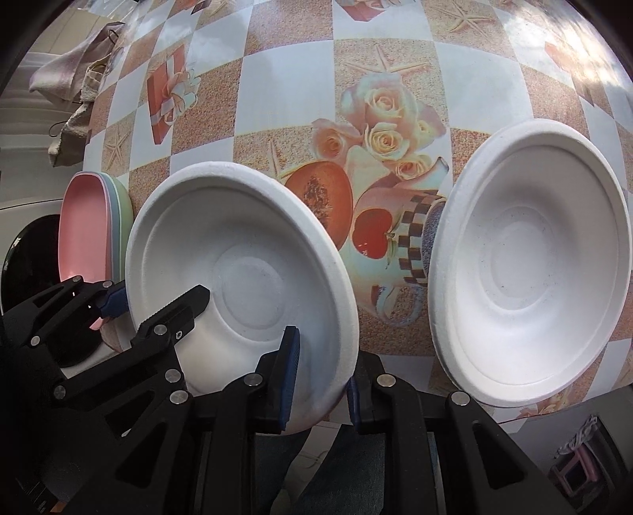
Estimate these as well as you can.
How far back from the lens is the spot at [427, 386]? In inches, please. Format: JSON
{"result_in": 4.0}
camera to the spot at [213, 109] distance pls
In inches, please. Format: JSON
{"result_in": 3.9}
How far back from the lens is the spot at [133, 123]? In inches, please. Format: JSON
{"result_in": 4.4}
Does the camera see the spot at [510, 182] from a shorter distance than the spot at [268, 290]? Format: JSON
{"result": true}
What depth would a depth sensor at the camera report for the spot at [218, 319]? In inches, please. Format: JSON
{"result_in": 5.0}
